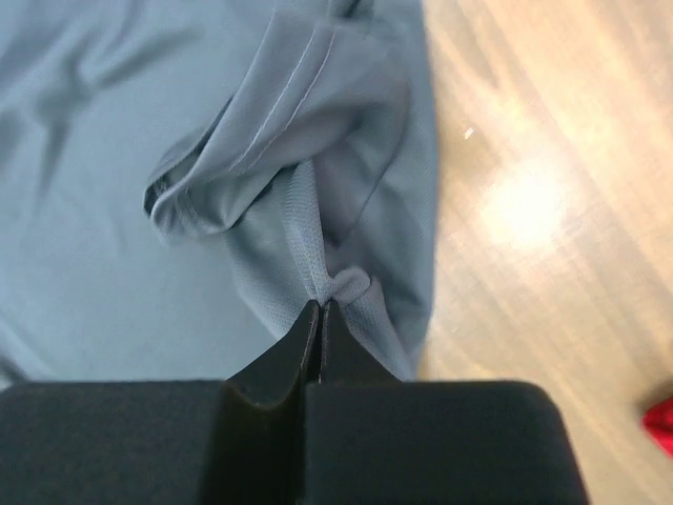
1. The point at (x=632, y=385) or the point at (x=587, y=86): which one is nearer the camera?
The point at (x=587, y=86)
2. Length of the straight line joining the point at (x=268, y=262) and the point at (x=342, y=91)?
3.4 inches
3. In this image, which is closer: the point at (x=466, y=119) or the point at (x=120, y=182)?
The point at (x=466, y=119)
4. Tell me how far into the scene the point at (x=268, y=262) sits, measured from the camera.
7.6 inches
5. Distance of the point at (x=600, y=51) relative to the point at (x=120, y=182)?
9.0 inches
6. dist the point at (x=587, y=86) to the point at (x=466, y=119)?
1.9 inches
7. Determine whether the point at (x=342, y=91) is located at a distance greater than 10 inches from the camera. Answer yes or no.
No
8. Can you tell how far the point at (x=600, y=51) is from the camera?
6.3 inches
